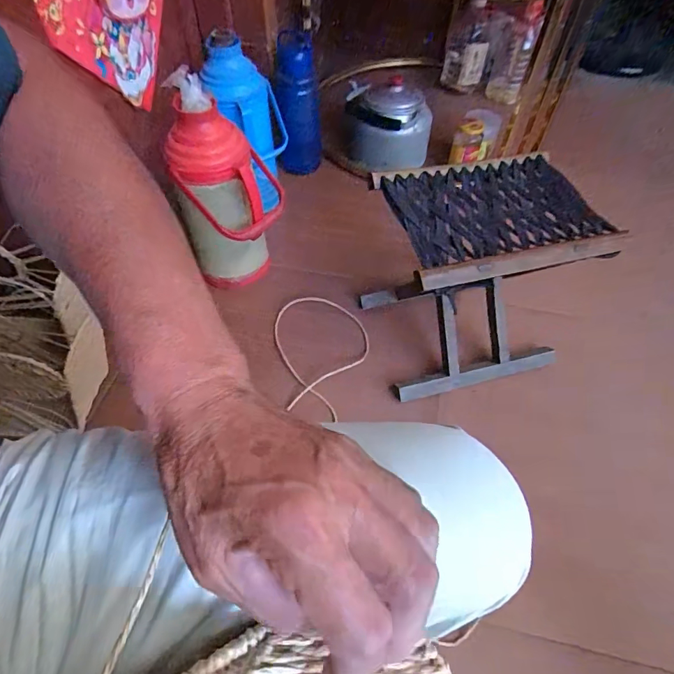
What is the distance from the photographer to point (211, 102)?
71.4 cm

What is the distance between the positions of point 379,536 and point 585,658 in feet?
1.955

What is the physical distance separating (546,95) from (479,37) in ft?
1.394

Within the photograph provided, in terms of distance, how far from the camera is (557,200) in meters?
0.671

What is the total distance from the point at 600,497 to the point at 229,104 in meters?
0.977

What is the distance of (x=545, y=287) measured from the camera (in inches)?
35.89

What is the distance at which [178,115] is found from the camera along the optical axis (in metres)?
0.718

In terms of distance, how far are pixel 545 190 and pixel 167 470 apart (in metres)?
0.695

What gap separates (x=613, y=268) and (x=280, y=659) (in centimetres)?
96.1

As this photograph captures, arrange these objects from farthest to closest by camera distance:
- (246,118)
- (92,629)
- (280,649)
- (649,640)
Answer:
(246,118), (649,640), (92,629), (280,649)

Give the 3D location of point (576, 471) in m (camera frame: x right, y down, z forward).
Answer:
(0.401, 0.225, 0.738)

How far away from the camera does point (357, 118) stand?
3.624ft

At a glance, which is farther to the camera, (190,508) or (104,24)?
(104,24)

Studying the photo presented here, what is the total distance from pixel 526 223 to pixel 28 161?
60.9 cm

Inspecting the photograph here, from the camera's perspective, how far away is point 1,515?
0.899ft

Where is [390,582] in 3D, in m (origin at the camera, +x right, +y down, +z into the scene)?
(0.021, 0.097, 0.174)

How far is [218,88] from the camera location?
0.866 m

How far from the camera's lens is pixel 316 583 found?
162mm

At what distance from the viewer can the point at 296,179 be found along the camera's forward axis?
1196 millimetres

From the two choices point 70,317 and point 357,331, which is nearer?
point 70,317

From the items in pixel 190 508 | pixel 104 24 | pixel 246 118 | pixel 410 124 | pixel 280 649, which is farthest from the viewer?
pixel 410 124

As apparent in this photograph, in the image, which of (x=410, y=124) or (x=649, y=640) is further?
(x=410, y=124)

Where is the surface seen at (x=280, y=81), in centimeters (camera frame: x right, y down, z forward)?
(-13.5, -60.7, 105.0)
